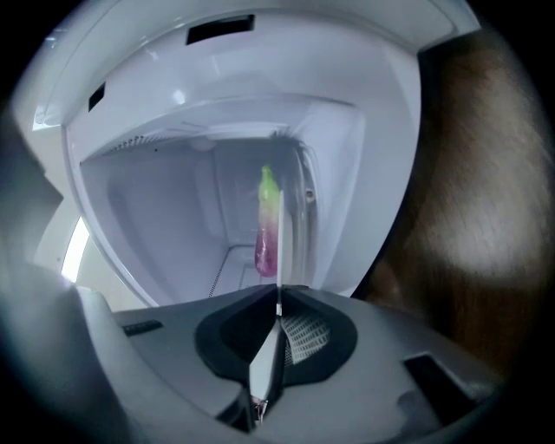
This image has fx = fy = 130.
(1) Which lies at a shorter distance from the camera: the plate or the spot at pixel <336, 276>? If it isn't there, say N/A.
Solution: N/A
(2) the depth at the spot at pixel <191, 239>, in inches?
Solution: It's about 8 in away.
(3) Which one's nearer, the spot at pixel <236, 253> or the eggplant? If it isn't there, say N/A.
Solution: That would be the eggplant.
